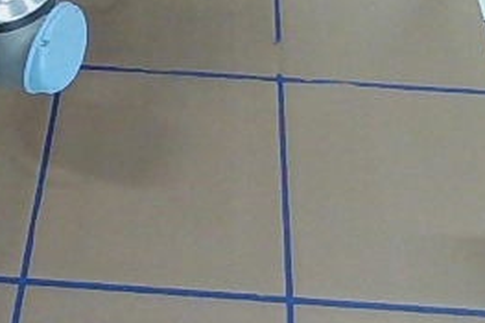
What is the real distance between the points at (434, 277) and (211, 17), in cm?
60.4
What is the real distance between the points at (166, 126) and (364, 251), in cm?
37.9
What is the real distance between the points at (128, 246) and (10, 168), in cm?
24.1
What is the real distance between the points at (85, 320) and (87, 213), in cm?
17.0
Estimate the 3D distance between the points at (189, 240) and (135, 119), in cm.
24.0
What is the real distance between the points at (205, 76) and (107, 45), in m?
0.196
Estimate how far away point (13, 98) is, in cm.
121.0
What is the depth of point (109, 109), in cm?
119.5
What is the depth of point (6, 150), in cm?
115.0
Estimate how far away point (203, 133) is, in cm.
116.5
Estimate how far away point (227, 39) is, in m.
1.291
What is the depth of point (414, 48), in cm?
127.4
